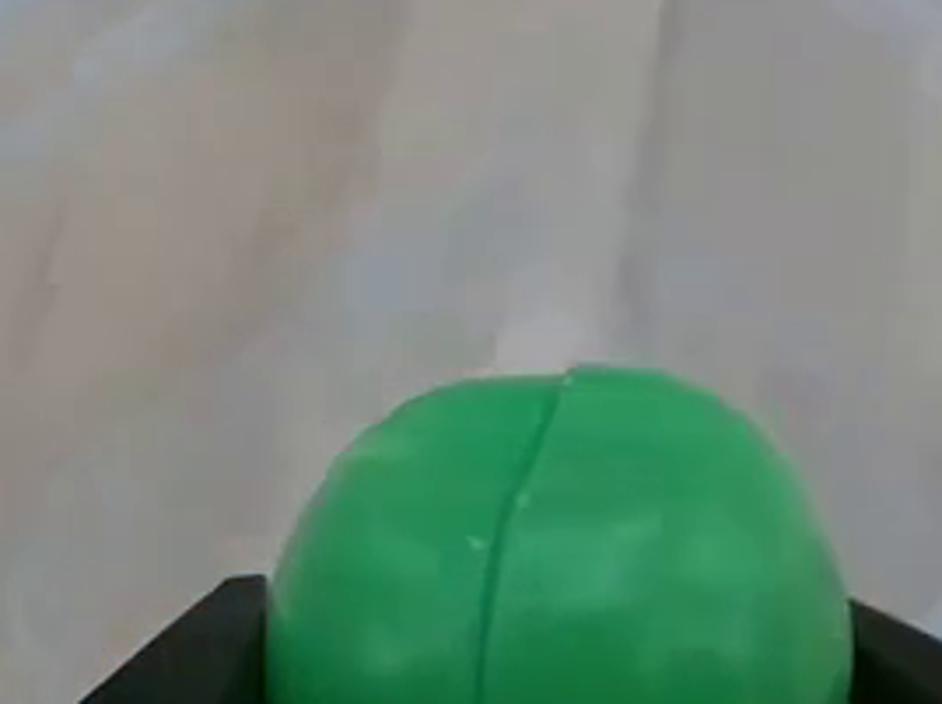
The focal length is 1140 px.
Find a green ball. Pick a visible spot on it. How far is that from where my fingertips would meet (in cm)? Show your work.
Where the fingertips would meet: pixel (539, 641), depth ≈ 10.9 cm
Green ball: pixel (551, 660), depth ≈ 7.6 cm
Ahead = object depth - fingertip depth = 7.6 - 10.9 = -3.3 cm
Right of the fingertips ≈ -0.2 cm
Down from the fingertips ≈ -0.4 cm
Distance = sqrt(ahead^2 + right^2 + down^2) = sqrt((-3.3)^2 + (-0.2)^2 + (-0.4)^2) = 3.3 cm
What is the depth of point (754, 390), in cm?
17.4
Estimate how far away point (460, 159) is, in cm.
19.3
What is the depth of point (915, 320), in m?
0.17
